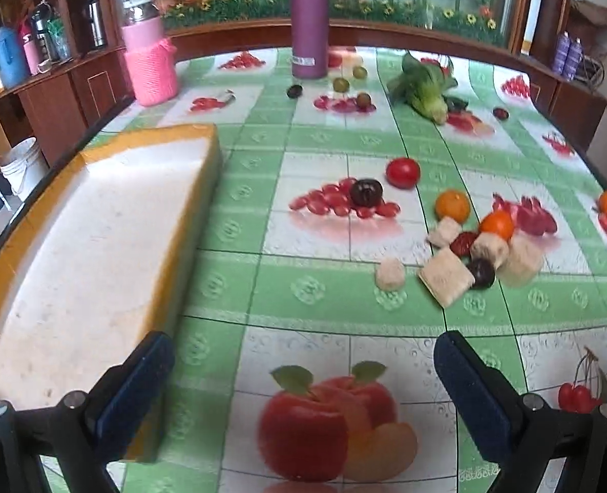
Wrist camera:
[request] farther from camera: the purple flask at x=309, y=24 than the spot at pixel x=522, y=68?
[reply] Nope
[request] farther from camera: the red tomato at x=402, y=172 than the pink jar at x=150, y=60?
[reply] Nope
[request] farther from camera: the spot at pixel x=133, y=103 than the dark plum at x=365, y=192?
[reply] Yep
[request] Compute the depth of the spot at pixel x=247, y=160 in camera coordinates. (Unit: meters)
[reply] 0.316 m
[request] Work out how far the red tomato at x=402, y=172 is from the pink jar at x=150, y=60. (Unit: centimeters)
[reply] 39.8 cm
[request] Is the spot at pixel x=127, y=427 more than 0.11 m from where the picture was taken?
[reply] Nope
